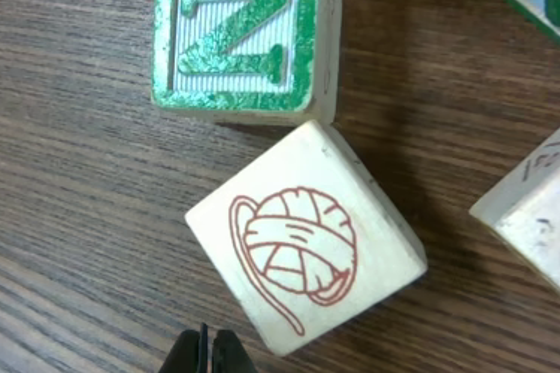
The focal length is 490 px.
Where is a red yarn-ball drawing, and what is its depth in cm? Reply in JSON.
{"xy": [291, 229], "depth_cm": 8.0}
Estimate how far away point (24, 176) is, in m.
0.139
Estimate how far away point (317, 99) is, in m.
0.084
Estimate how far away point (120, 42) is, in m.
0.127
